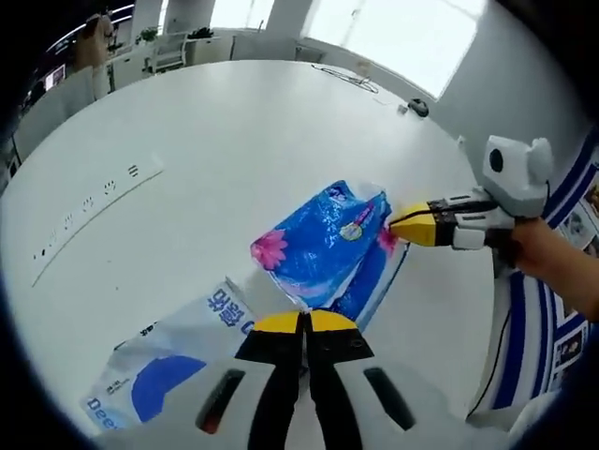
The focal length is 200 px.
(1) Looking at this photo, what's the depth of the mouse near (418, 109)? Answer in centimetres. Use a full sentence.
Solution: The mouse near (418, 109) lies at roughly 95.1 cm from the camera.
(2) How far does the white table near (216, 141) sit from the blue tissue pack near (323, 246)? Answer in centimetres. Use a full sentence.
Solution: The distance from the blue tissue pack near (323, 246) to the white table near (216, 141) is 22.7 cm.
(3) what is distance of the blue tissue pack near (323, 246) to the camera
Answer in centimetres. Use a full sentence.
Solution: In this image, the depth of the blue tissue pack near (323, 246) is roughly 15.6 cm.
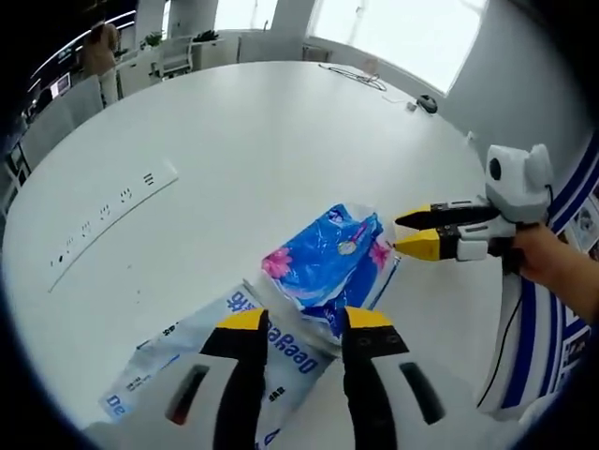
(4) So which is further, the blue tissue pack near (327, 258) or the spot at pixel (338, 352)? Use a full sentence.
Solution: When the blue tissue pack near (327, 258) and the spot at pixel (338, 352) are compared by camera distance, the farther is the blue tissue pack near (327, 258).
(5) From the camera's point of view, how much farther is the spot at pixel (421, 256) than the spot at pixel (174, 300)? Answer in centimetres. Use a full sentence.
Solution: The camera's distance to the spot at pixel (421, 256) is greater than its distance to the spot at pixel (174, 300) by 2.8 cm.
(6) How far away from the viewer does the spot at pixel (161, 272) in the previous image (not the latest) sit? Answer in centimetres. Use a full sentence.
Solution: The depth at the spot at pixel (161, 272) in the previous image (not the latest) is 13.8 cm.
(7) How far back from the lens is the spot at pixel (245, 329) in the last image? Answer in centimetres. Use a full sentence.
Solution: The distance between the lens and the spot at pixel (245, 329) in the last image is 8.4 cm.
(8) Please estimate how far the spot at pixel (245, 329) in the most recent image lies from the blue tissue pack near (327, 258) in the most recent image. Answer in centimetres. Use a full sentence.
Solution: Between the spot at pixel (245, 329) in the most recent image and the blue tissue pack near (327, 258) in the most recent image, the distance is 12.2 cm.
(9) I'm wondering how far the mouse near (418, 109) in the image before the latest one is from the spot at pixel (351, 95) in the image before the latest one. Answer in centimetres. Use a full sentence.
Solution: The spot at pixel (351, 95) in the image before the latest one and the mouse near (418, 109) in the image before the latest one are 67.3 cm apart.
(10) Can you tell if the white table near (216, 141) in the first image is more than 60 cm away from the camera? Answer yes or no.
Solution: No
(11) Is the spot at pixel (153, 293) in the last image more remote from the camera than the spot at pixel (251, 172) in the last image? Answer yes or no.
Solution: No
